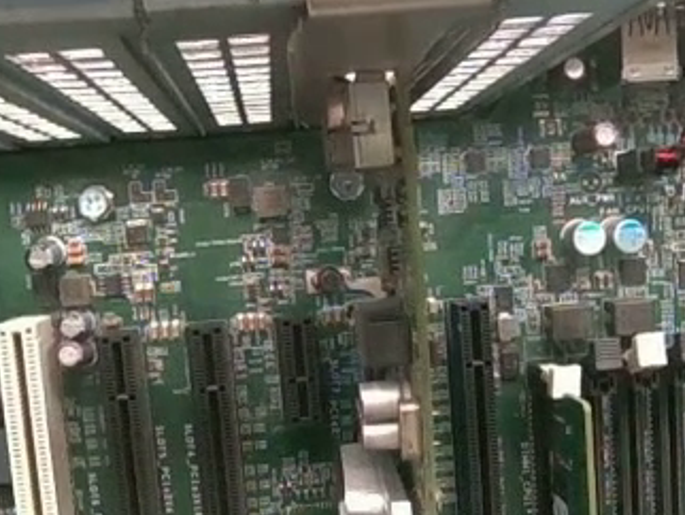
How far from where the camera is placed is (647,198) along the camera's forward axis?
0.672 feet

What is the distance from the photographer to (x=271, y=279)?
19.9 centimetres

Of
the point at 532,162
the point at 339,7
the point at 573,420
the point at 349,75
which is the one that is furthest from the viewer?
the point at 532,162

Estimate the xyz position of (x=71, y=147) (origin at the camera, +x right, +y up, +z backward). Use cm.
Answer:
(-6.3, 2.5, -19.5)

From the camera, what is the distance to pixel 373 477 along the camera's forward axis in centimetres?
16.0

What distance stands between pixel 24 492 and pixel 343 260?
89mm

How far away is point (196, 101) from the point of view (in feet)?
0.482

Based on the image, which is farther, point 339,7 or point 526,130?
point 526,130

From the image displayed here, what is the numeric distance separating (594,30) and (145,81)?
2.54 inches

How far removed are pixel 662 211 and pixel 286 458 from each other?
0.360ft

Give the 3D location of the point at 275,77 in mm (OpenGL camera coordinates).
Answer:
(-10, 28, -133)

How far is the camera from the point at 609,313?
20.3 centimetres

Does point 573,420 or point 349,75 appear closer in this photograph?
point 349,75

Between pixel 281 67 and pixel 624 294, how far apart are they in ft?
0.389

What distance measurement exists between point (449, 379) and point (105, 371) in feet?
0.265

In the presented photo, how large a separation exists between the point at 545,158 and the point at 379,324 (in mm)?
74

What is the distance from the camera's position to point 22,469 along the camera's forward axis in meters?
0.183

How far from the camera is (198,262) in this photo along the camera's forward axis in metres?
0.198

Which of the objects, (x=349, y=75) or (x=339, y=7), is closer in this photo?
(x=339, y=7)

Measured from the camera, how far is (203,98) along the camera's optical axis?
0.145 metres

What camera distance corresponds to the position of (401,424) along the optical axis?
154mm

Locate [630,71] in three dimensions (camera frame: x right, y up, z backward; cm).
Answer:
(6.4, 4.1, -18.9)

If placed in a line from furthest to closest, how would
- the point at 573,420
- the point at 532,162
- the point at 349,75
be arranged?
the point at 532,162
the point at 573,420
the point at 349,75
